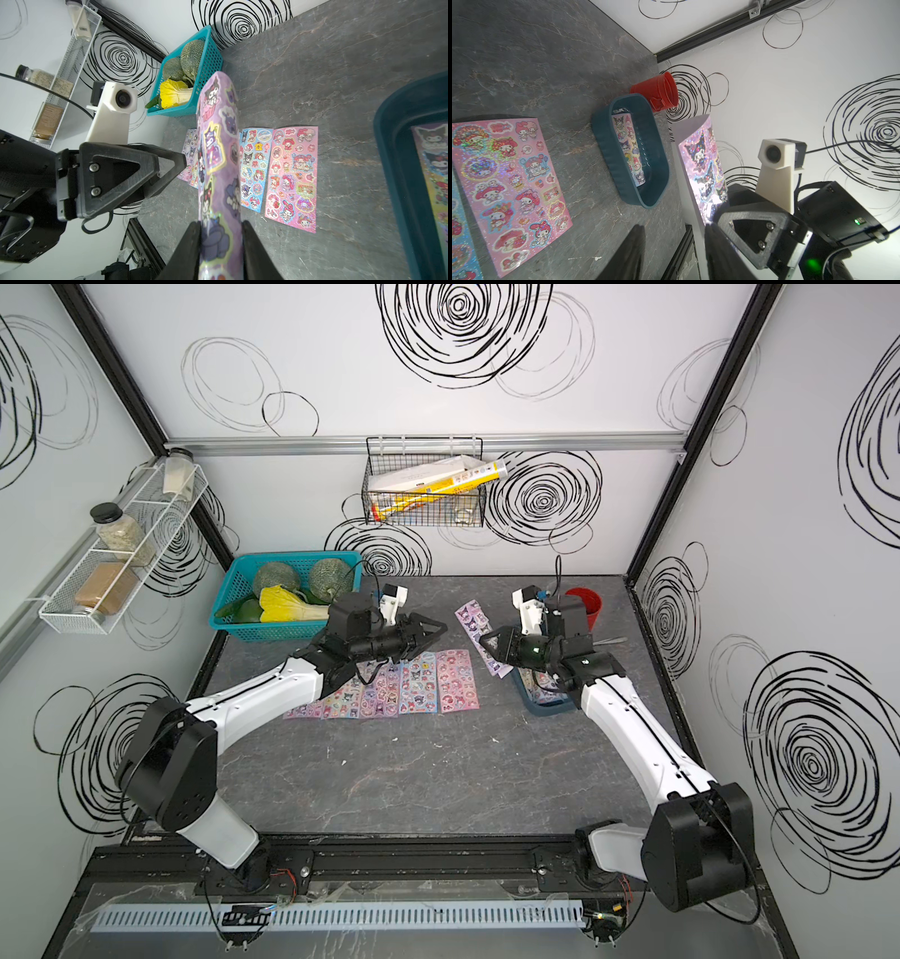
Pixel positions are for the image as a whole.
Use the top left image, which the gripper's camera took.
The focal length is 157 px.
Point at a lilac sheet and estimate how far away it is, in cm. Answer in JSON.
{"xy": [218, 155], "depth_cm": 8.7}
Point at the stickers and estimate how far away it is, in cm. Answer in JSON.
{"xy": [291, 175], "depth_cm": 29.4}
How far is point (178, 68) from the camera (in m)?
0.59
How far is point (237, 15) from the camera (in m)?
0.48
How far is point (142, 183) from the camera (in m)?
0.14
